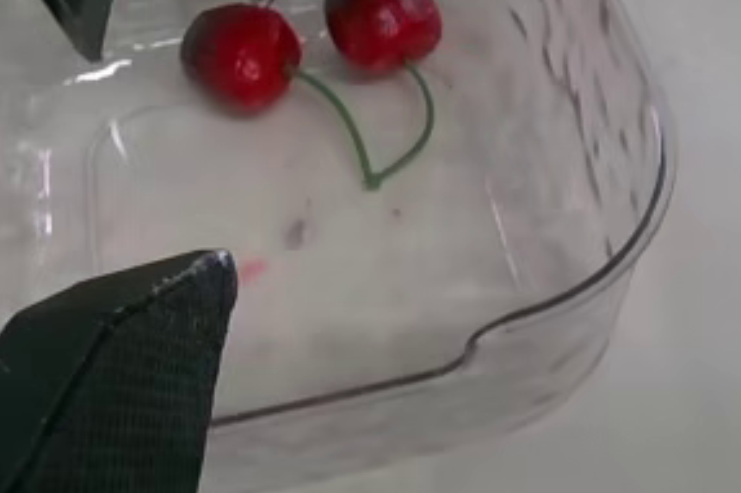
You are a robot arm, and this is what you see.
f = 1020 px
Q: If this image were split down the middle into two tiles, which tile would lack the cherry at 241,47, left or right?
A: right
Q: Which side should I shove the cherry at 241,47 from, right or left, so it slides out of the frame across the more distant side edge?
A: left
